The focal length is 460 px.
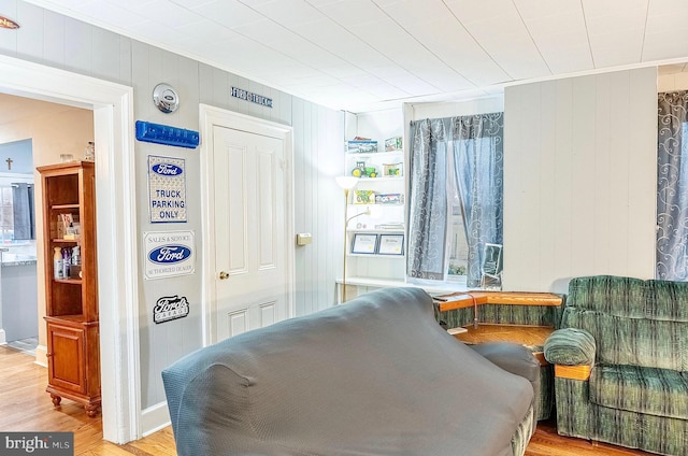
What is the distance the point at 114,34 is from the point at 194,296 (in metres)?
1.70

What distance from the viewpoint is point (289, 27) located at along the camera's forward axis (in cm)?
264

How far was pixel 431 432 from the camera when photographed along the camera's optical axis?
59.6 inches

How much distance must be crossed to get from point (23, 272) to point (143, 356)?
10.7ft

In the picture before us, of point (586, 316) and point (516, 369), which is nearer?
point (516, 369)

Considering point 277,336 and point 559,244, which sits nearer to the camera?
point 277,336

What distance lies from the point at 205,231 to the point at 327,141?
1.81 m

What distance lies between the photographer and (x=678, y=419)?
2541 millimetres

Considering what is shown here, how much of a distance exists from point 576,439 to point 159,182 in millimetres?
3065

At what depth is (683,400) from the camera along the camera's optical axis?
252cm

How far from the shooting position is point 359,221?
193 inches

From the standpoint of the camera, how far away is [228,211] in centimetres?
347

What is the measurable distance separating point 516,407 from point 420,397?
1.71ft

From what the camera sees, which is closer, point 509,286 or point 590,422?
point 590,422

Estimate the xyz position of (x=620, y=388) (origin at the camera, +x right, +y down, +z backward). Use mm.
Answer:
(1593, 925, -2650)

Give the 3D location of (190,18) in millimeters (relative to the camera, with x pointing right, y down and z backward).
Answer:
(-836, -1141, -2514)

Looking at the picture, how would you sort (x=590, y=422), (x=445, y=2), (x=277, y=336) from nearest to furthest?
(x=277, y=336) → (x=445, y=2) → (x=590, y=422)

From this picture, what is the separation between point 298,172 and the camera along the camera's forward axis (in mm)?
4203

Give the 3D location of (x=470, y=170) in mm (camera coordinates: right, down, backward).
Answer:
(1148, -522, -4184)

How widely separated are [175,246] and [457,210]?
250 cm

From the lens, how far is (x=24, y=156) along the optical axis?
18.6 feet

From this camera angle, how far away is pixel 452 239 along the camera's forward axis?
4289mm

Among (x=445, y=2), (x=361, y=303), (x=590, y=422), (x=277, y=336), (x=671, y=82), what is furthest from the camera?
(x=671, y=82)
